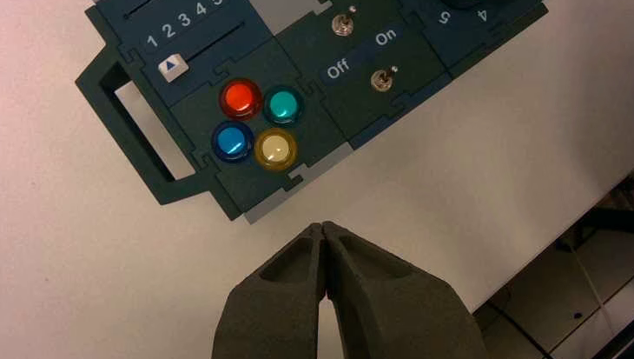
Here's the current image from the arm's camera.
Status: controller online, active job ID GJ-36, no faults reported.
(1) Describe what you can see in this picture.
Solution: A dark control panel with four coloured round buttons, toggle switches, a slider and a handle lies on a pale table, with my dark gripper fingers at the bottom edge.
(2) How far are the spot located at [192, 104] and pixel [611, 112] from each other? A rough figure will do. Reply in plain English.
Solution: Straight-line distance, the spot located at [192, 104] to pixel [611, 112]: 43 cm.
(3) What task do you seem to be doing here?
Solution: I seem to be getting ready to operate the controls on a panel of buttons, switches and a slider.
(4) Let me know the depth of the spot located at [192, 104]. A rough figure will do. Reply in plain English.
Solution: In camera coordinates, the spot located at [192, 104] has a depth of 28 cm.
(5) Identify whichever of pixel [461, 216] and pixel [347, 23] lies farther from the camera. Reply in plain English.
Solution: Comparing how far pixel [461, 216] and pixel [347, 23] are from the camera, the farther is pixel [461, 216].
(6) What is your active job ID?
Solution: It is GJ-36.
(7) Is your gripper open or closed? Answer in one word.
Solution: Closed
